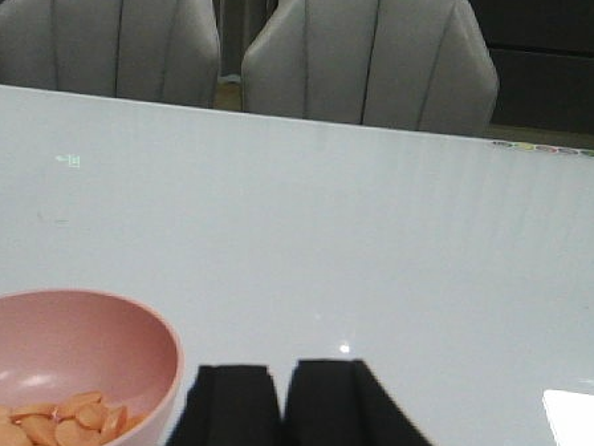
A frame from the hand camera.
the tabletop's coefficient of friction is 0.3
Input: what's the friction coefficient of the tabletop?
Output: it's 0.3
Input: Can you tell me which is farther away, the surface at (536,408) or the point located at (45,428)? Answer in JSON.
Output: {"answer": "surface at (536,408)"}
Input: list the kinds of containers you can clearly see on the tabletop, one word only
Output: bowl
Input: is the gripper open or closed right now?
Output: it's slightly open, with a narrow gap between the fingers.
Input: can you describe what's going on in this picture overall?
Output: a shiny white table fills most of the view, with a pink bowl of orange slices at the lower left and the edge of a white object at the lower right. grey padded chair backs line the far side, and two black gripper fingers poke in from the bottom.
